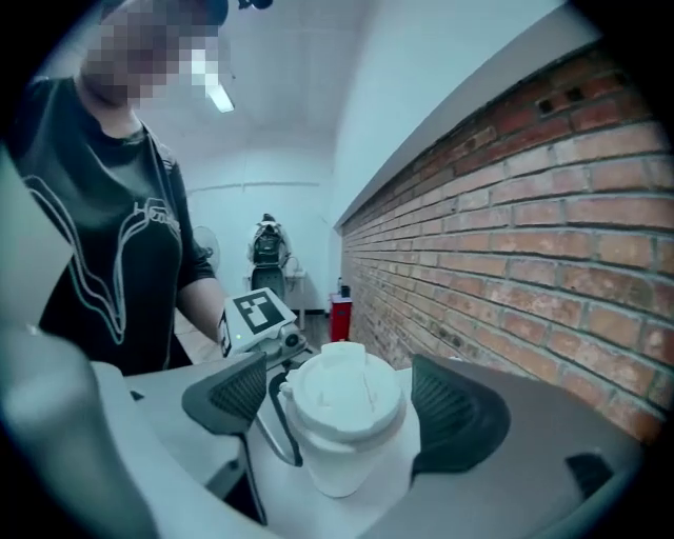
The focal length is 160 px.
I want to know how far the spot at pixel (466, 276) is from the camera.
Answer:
around 38.1 cm
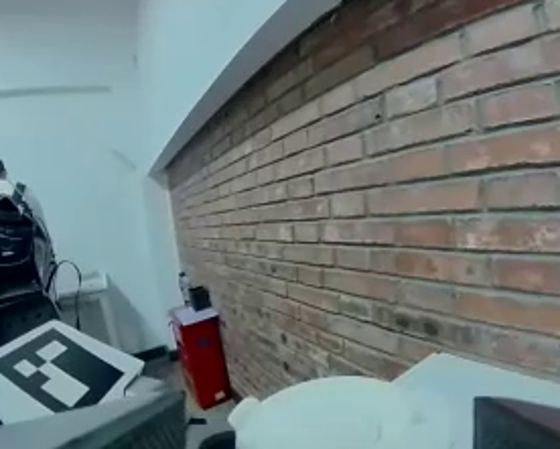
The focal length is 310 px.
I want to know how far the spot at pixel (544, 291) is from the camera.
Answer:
around 31.4 cm
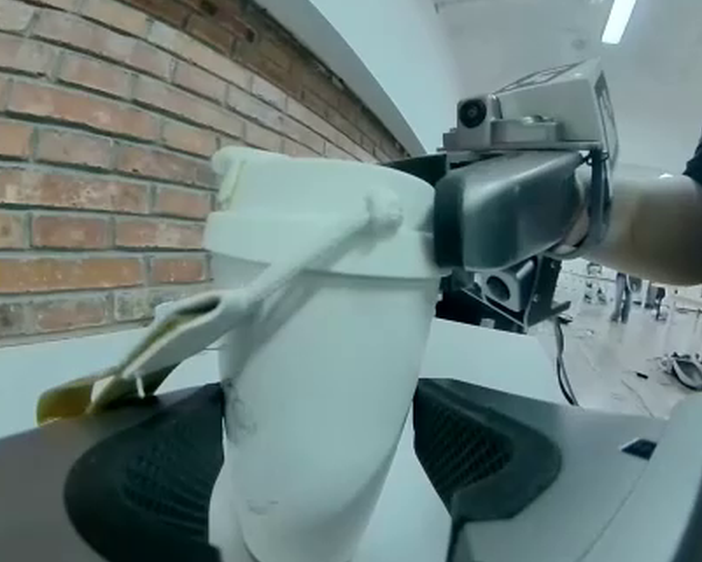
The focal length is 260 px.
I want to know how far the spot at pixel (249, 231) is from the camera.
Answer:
around 5.7 cm
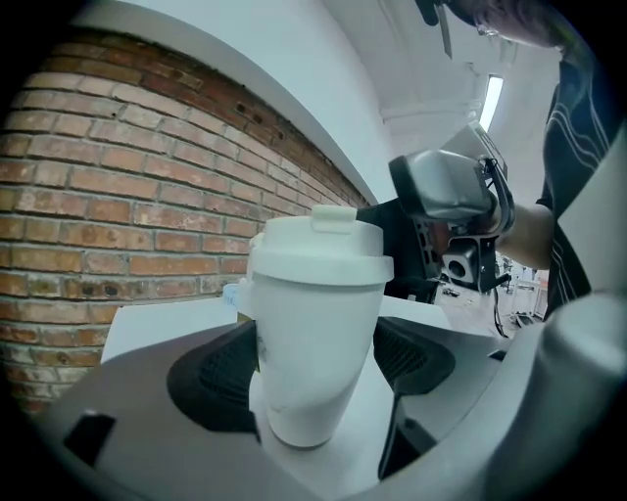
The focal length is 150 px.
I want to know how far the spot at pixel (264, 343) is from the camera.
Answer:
around 7.2 cm
